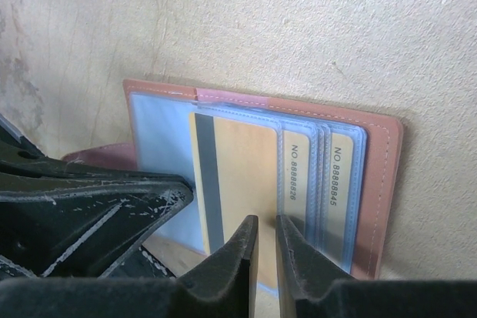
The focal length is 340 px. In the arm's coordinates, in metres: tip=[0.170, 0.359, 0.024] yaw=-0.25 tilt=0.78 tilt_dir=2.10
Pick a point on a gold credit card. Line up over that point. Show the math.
Gold credit card: at (234, 145)
Where the gripper would land: (297, 201)
Error right in the picture ≈ -0.039 m
Error up in the picture ≈ 0.024 m
Picture right, in the arm's axes = (cos(yaw), sin(yaw)) = (cos(-0.25), sin(-0.25)) = (0.969, -0.247)
Picture up, in the arm's axes = (-sin(yaw), cos(yaw)) = (0.247, 0.969)
Move = error right · picture right + error up · picture up = -0.039 · (0.969, -0.247) + 0.024 · (0.247, 0.969) = (-0.032, 0.033) m
Goal = tip + move = (0.170, 0.359) + (-0.032, 0.033) = (0.138, 0.392) m
Length of the move = √((-0.032)² + 0.033²) = 0.046 m
Lined up before moving (within 0.02 m)? 0.046 ≥ 0.02, so no
